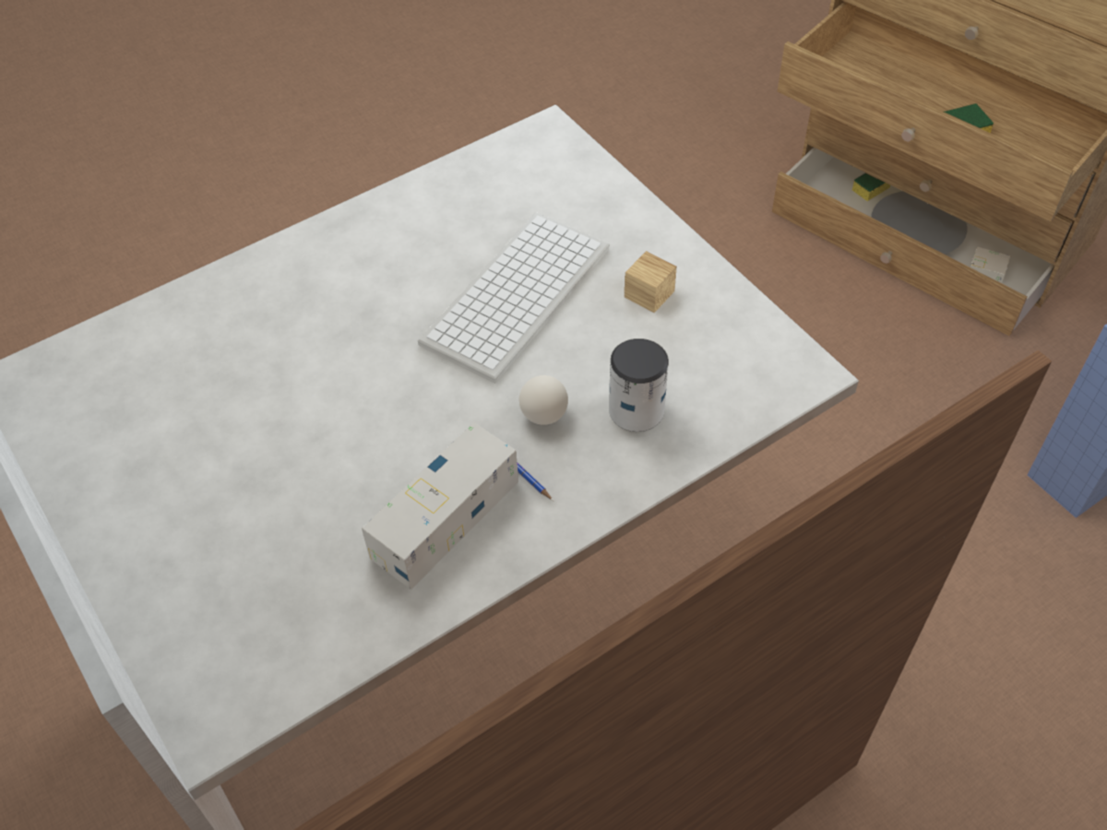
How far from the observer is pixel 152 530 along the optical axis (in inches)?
59.87

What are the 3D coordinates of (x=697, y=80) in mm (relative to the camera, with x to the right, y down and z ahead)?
(416, -965, 3508)

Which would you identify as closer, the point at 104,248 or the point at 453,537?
the point at 453,537

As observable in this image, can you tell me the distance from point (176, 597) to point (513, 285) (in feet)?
2.068

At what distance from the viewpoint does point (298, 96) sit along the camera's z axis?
349.6 cm

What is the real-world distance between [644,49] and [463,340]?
2.193 meters

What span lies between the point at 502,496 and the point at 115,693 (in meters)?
0.559

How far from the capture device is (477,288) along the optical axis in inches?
68.59

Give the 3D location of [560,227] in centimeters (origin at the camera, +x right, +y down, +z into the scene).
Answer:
(1.0, -27.9, 181.0)

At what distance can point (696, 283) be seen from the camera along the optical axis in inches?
69.28

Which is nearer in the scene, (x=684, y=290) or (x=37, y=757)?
(x=684, y=290)

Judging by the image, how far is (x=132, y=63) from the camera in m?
3.604

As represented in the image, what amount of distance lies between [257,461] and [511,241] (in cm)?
50.2

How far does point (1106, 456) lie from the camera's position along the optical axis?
2.424 meters

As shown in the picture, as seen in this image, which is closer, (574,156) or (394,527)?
(394,527)

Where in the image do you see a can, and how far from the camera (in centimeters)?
[637, 385], 151.7 centimeters

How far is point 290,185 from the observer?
326.8 cm

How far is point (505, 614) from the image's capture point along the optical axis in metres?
2.478
